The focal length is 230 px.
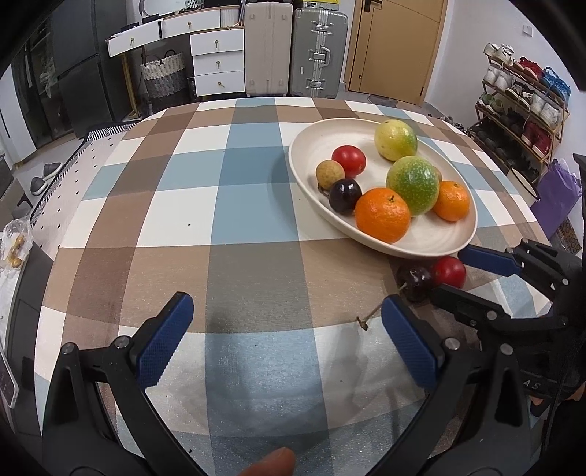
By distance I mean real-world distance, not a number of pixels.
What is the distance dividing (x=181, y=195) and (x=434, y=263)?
22.1 cm

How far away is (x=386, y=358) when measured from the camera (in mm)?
115

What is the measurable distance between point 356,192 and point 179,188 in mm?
162

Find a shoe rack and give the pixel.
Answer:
(524,106)

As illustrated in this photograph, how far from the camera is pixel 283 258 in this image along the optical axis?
0.159 metres

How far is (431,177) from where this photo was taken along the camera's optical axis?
0.151 metres

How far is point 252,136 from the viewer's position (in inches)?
10.34

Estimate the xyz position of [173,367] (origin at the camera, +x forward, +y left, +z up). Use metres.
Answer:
(0.106, 0.069, -0.083)

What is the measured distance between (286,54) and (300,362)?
68.45 inches

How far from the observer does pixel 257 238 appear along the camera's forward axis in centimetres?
16.9

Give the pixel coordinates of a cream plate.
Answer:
(304, 172)

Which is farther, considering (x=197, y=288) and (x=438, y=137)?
(x=438, y=137)

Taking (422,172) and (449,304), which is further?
(422,172)

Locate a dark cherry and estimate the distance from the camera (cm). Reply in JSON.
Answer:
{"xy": [416, 280], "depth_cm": 12.8}

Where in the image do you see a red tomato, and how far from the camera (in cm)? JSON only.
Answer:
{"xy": [449, 271], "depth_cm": 12.4}

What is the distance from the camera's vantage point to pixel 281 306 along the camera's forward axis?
0.137 m

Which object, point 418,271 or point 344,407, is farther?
point 418,271

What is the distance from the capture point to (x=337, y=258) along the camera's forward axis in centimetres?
16.1

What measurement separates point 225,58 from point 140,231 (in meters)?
1.646

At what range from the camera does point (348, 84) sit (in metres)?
2.025

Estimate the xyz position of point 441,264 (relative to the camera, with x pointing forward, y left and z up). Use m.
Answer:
(0.131, -0.110, -0.024)
